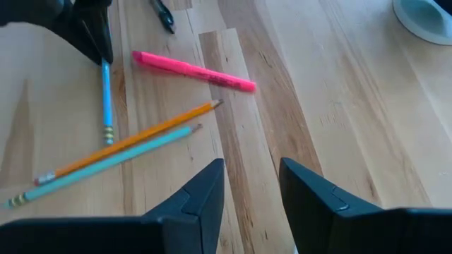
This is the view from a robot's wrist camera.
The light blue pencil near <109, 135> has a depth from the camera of 0.228 metres.
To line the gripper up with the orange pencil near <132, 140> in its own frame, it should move 0.105 metres left and 0.036 metres down.
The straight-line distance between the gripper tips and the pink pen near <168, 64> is 0.179 metres.
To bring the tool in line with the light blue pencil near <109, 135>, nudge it left.
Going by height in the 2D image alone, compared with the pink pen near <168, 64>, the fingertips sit lower.
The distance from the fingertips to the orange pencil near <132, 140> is 0.157 metres.
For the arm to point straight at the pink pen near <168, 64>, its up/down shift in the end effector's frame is 0.033 metres up.
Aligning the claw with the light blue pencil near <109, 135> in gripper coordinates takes 0.130 metres left and 0.031 metres down.
